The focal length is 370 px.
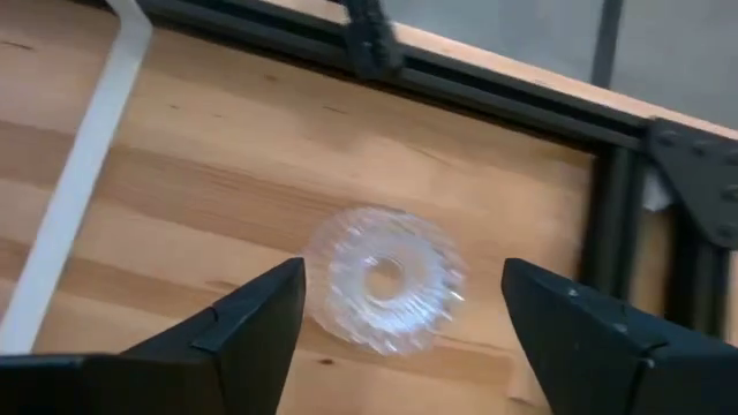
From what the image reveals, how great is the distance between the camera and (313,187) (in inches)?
8.19

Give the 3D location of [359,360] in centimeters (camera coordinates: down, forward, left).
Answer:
(8.0, 19.5, 0.9)

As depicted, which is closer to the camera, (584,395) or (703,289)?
(584,395)

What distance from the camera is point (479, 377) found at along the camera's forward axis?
0.658 feet

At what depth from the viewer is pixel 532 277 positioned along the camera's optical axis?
9.0 centimetres

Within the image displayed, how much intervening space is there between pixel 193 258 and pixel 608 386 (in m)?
0.19

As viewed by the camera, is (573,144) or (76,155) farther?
(573,144)

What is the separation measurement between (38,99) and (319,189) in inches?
6.29

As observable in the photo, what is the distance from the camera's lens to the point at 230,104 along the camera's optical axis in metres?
0.21

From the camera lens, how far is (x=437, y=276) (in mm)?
206

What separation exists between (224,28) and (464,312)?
0.21 meters

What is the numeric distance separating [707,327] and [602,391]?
18.6 cm

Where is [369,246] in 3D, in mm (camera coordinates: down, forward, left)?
(21, 204, 3)

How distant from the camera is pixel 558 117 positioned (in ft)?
0.69

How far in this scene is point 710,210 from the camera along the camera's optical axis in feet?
0.66

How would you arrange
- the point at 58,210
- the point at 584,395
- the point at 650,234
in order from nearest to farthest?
the point at 584,395 → the point at 58,210 → the point at 650,234

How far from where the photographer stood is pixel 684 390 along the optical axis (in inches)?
2.03

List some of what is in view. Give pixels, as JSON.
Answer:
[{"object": "clear ribbed glass holder", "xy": [385, 283]}]
